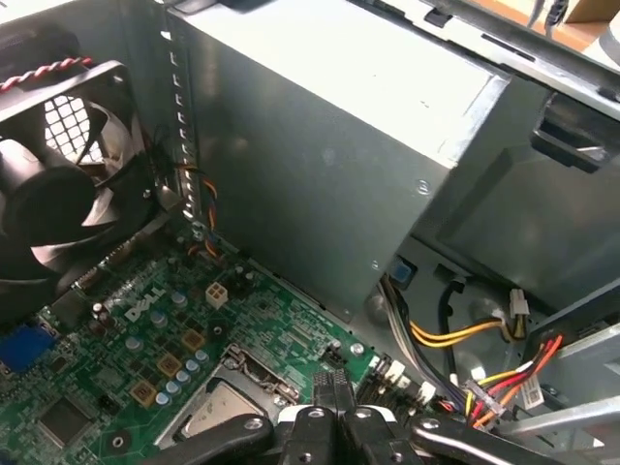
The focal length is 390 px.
[INFO] distance camera to the case fan at [58, 185]: 15.0cm
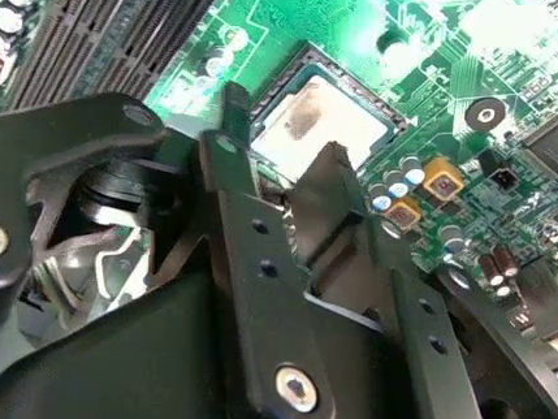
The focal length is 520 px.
[INFO] distance camera to the cpu at [328, 124]: 16.7cm
